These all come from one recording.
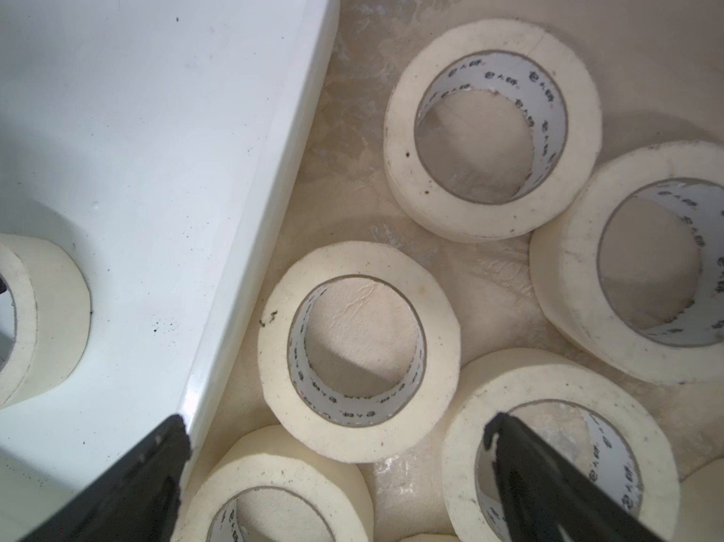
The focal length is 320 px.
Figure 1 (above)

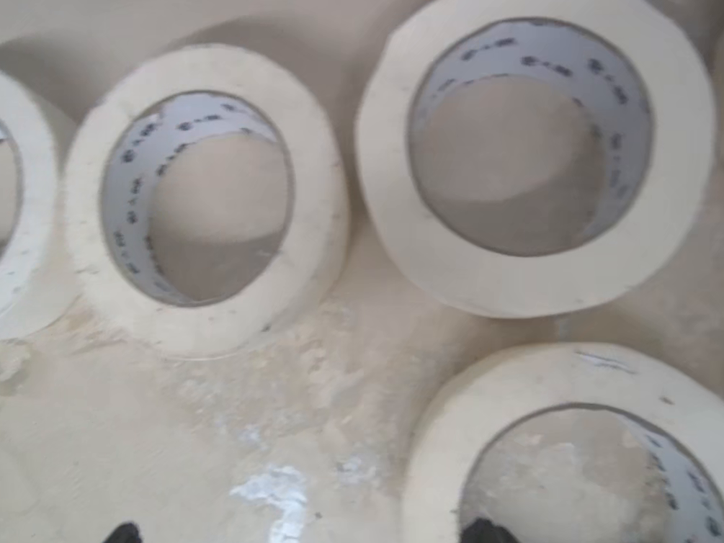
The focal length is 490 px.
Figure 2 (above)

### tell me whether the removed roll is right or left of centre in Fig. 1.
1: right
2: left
1

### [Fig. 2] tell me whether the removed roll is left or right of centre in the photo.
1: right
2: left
2

